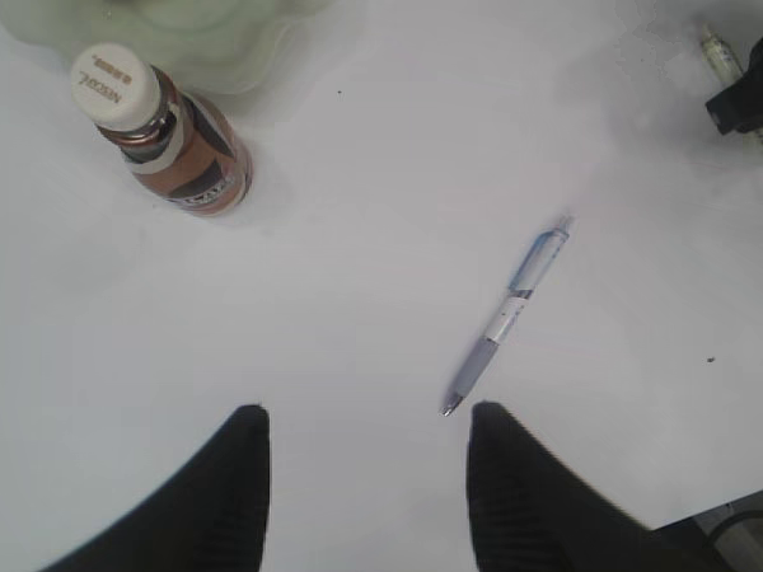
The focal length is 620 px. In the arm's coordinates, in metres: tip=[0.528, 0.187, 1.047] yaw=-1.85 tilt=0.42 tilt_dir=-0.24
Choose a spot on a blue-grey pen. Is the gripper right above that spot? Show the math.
Blue-grey pen: at (552, 240)
Going straight down, the gripper lands at: (368, 358)
Error right in the picture ≈ 0.117 m
Error up in the picture ≈ 0.076 m
Picture right, in the arm's axes = (cos(yaw), sin(yaw)) = (cos(-1.85), sin(-1.85)) = (-0.276, -0.961)
Picture up, in the arm's axes = (-sin(yaw), cos(yaw)) = (0.961, -0.276)
Move = error right * picture right + error up * picture up = 0.117 * (-0.276, -0.961) + 0.076 * (0.961, -0.276) = (0.041, -0.133) m
New position = tip + move = (0.528, 0.187) + (0.041, -0.133) = (0.569, 0.054) m
Length of the move = sqrt(0.041^2 + (-0.133)^2) = 0.139 m
Lined up (within 0.02 m)? 0.139 >= 0.02, so no
